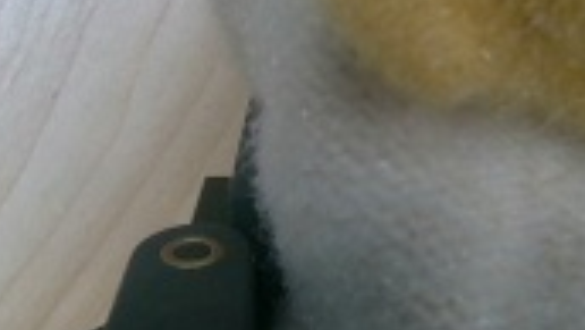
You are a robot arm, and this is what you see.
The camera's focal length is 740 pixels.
What's the distance from my viewpoint to the point at (505, 168)?
Roughly 5.9 centimetres

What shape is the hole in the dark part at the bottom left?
Round, seen as an oval

depth of the spot at pixel (171, 212)
Roughly 18.5 centimetres

Can you tell me which is farther away, the spot at pixel (498, 318) or the spot at pixel (168, 90)?
The spot at pixel (168, 90)

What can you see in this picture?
A blurry close-up shows fuzzy grey and yellowish-brown material beside a dark gripper part, with a pale wood-grain surface behind.

What's the camera's distance to the spot at pixel (39, 185)?
Roughly 18.3 centimetres

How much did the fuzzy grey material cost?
I can't tell from the photo.

